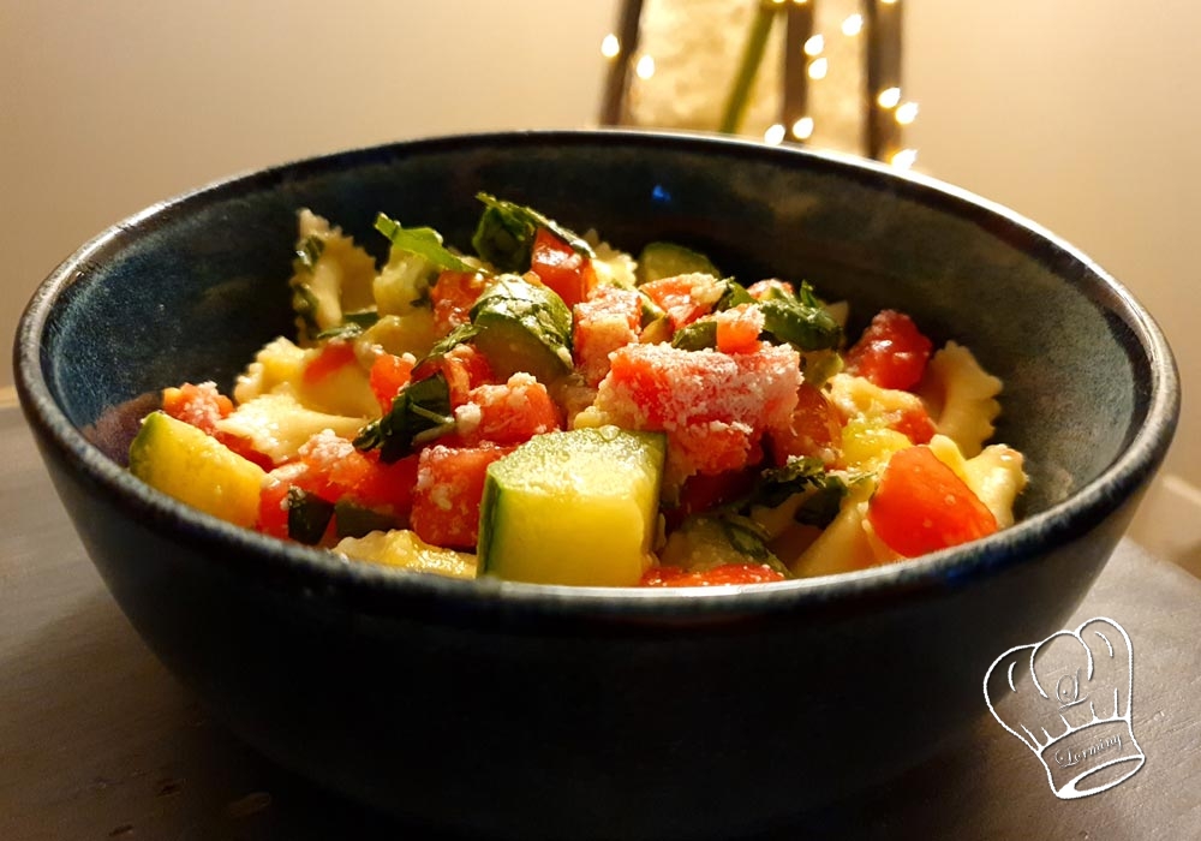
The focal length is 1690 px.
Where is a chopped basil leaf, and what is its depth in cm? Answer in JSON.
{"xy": [515, 233], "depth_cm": 29.5}
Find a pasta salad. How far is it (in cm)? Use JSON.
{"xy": [586, 416], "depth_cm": 24.5}
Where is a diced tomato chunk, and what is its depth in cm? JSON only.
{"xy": [701, 403], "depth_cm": 23.9}
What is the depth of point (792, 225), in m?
0.32
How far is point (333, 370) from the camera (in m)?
0.29
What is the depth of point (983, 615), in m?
0.20
